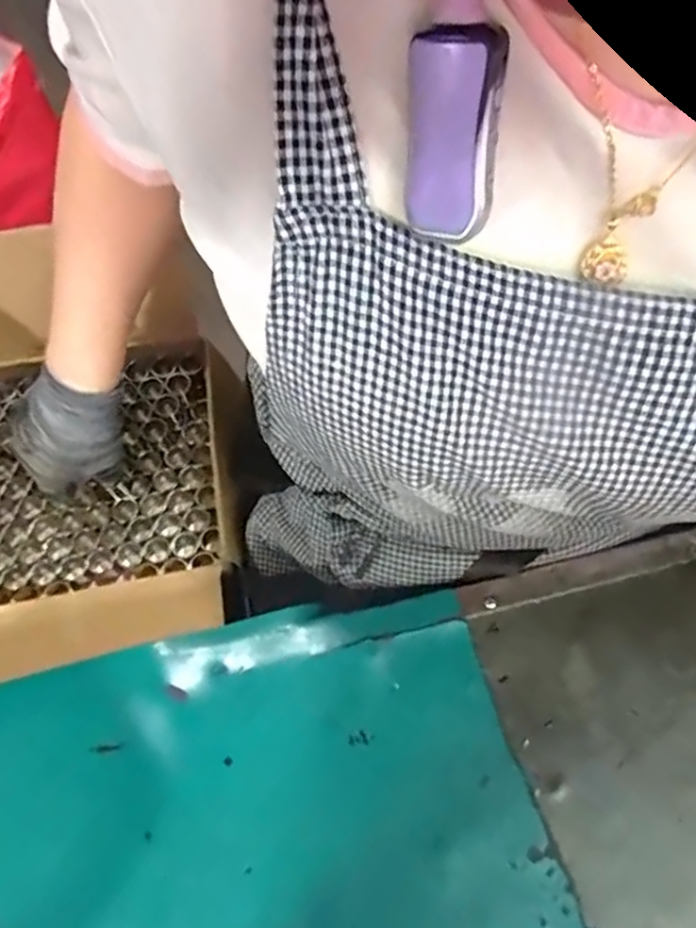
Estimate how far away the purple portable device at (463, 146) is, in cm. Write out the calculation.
Endpoints: (460, 23), (449, 243)
Physical span ≈ 6.2 cm
Span in pixels = sqrt((460 - 449)^2 + (243 - 23)^2) = 220 px
Focal length ≈ 630 px
Depth = focal length * physical span / span in pixels = 630 * 6.2 / 220 = 17.8 cm
